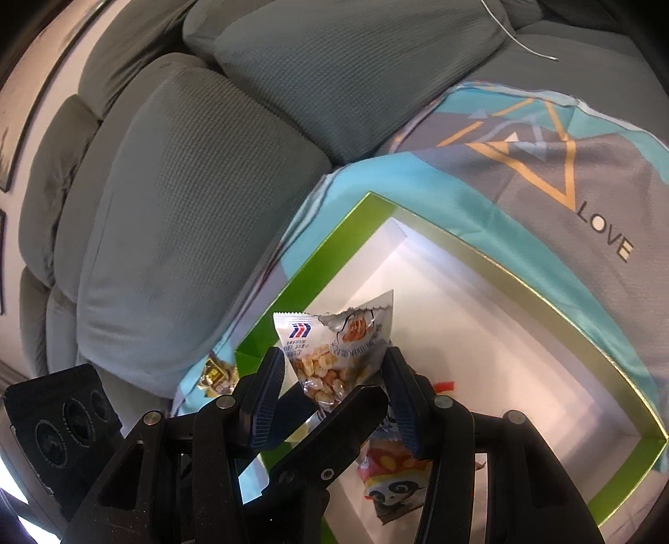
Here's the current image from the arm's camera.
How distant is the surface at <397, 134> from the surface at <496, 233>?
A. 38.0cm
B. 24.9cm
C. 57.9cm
B. 24.9cm
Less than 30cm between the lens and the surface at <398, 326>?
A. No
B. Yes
B. Yes
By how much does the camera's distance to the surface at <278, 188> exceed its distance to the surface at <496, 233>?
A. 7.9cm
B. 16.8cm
B. 16.8cm
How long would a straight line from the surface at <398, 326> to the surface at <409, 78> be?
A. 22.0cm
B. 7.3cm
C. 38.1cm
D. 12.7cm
C. 38.1cm
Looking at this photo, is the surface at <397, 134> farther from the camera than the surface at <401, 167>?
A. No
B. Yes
B. Yes
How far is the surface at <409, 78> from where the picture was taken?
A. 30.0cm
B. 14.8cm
A. 30.0cm
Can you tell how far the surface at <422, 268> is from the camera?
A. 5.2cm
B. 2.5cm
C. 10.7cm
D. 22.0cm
D. 22.0cm
